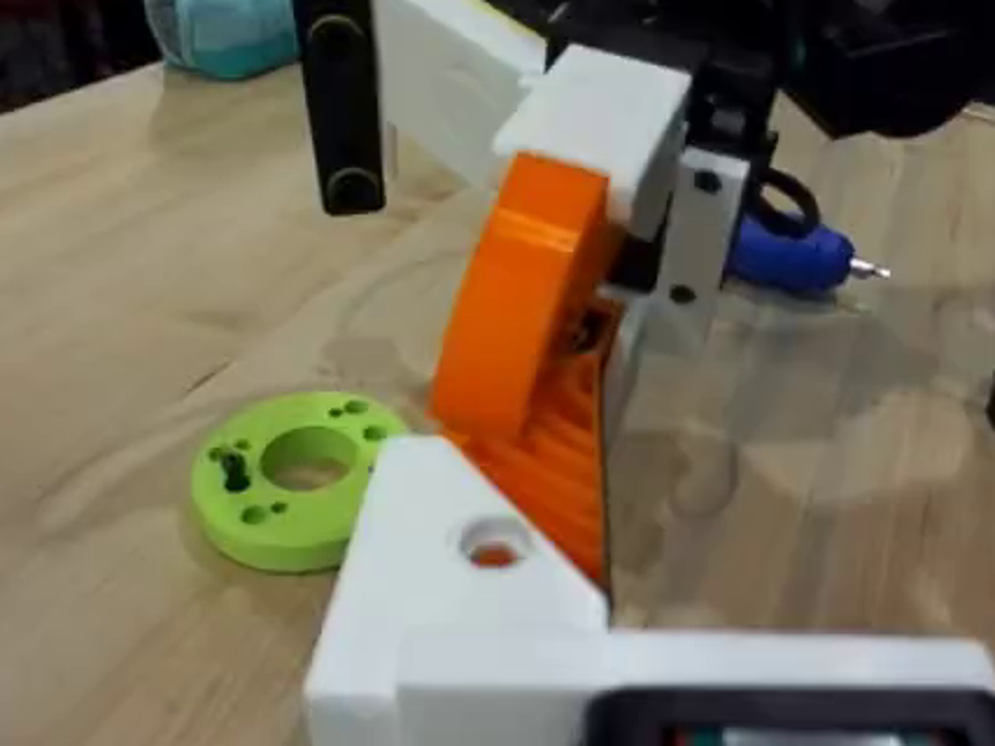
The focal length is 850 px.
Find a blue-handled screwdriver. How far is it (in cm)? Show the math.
Location: (805, 266)
Endpoints: (807, 292), (813, 231)
Apparent size = sqrt((813 - 807)**2 + (292 - 231)**2) = 61 px
True size ~ 3.8 cm
Distance = focal length * true size / apparent size = 850 * 3.8 / 61 = 53.0 cm
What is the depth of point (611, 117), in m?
0.158
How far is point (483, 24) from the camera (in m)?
0.237
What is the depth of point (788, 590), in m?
0.349
